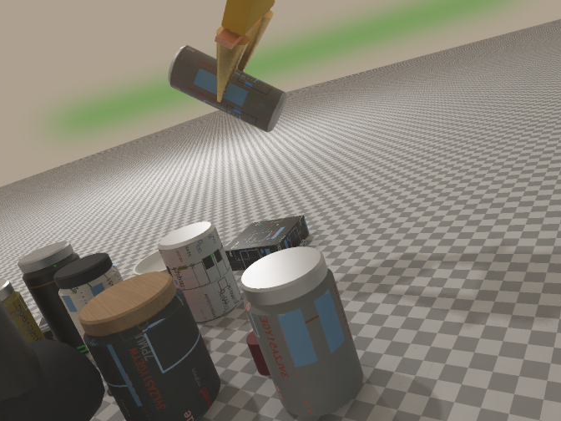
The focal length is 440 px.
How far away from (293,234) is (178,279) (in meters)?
0.206

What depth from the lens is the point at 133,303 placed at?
14.51 inches

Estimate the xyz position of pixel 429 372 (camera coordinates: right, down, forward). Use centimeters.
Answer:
(12.3, 13.4, 36.0)

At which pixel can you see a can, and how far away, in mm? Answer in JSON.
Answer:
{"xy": [201, 270], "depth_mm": 544}

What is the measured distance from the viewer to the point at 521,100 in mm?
1199

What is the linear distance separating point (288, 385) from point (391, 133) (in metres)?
1.089

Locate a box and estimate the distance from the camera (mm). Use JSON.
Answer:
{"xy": [265, 240], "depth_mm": 676}

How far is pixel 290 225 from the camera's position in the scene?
2.317ft

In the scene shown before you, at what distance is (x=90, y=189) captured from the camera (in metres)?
2.218

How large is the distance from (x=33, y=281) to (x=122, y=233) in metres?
0.610

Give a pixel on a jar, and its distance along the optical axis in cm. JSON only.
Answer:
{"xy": [150, 350], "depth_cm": 36.6}

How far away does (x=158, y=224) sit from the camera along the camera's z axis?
3.712 ft

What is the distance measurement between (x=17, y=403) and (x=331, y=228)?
0.517 m

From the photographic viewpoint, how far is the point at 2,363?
0.292 metres

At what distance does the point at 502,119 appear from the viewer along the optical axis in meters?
1.069

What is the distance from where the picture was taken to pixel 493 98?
133.6 centimetres

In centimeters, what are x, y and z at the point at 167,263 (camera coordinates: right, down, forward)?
(-13.6, 6.4, 55.1)
